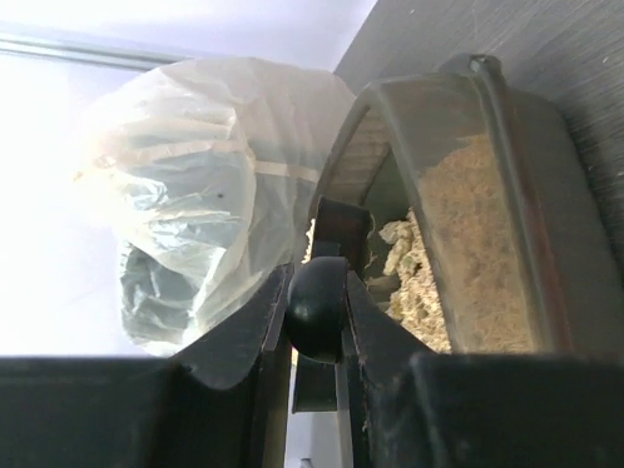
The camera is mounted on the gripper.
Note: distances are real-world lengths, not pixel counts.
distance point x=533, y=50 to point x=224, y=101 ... 0.222 m
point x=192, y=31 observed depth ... 0.827 m
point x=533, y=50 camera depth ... 0.314 m
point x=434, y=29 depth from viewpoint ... 0.469 m
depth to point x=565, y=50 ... 0.283 m
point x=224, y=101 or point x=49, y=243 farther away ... point x=49, y=243
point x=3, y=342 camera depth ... 0.837 m
